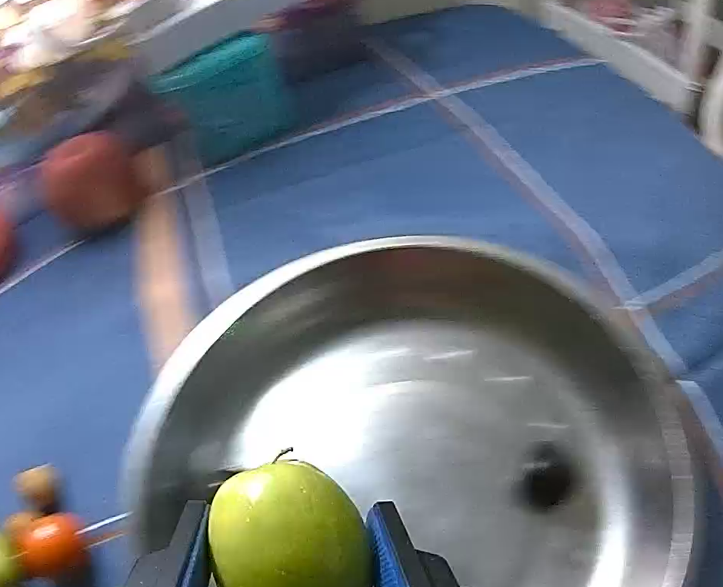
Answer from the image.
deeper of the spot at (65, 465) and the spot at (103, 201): the spot at (103, 201)
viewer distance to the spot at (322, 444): 21.4 centimetres
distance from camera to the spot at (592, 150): 30.9 centimetres
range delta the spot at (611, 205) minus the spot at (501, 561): 10.3 centimetres
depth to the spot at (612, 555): 15.9 centimetres
